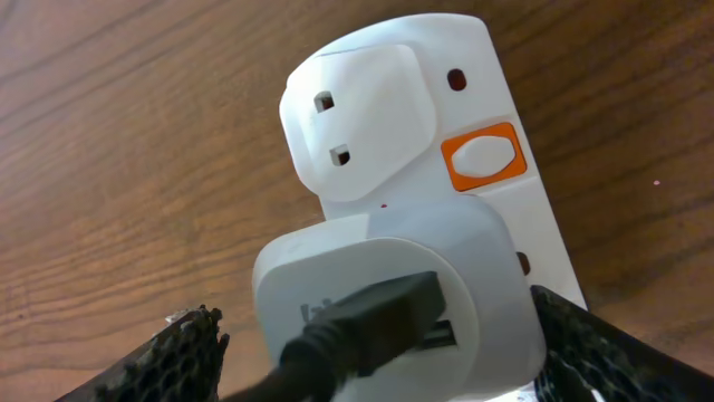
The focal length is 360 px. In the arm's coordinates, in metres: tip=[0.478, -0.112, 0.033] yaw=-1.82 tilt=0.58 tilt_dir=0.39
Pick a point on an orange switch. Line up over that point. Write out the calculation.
Orange switch: at (464, 182)
Spot straight below the gripper: (395, 295)
Error right in the picture ≈ 0.026 m
Error up in the picture ≈ 0.040 m
Picture right, in the arm's axes = (cos(yaw), sin(yaw)) = (cos(-1.82), sin(-1.82)) = (-0.247, -0.969)
Picture up, in the arm's axes = (-sin(yaw), cos(yaw)) = (0.969, -0.247)
Move = error right × picture right + error up × picture up = 0.026 × (-0.247, -0.969) + 0.040 × (0.969, -0.247) = (0.032, -0.035) m
Target = tip + move = (0.478, -0.112) + (0.032, -0.035) = (0.510, -0.147) m
Distance to move = √(0.032² + (-0.035)²) = 0.047 m
Lined up already (within 0.02 m)? 0.047 ≥ 0.02, so no
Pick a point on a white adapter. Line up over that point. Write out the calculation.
White adapter: at (444, 238)
Spot straight below the gripper: (395, 295)
Error right in the picture ≈ 0.024 m
Error up in the picture ≈ 0.026 m
Picture right, in the arm's axes = (cos(yaw), sin(yaw)) = (cos(-1.82), sin(-1.82)) = (-0.247, -0.969)
Picture up, in the arm's axes = (-sin(yaw), cos(yaw)) = (0.969, -0.247)
Move = error right × picture right + error up × picture up = 0.024 × (-0.247, -0.969) + 0.026 × (0.969, -0.247) = (0.019, -0.030) m
Target = tip + move = (0.478, -0.112) + (0.019, -0.030) = (0.497, -0.142) m
Distance to move = √(0.019² + (-0.030)²) = 0.036 m
Lined up already (within 0.02 m)? 0.036 ≥ 0.02, so no
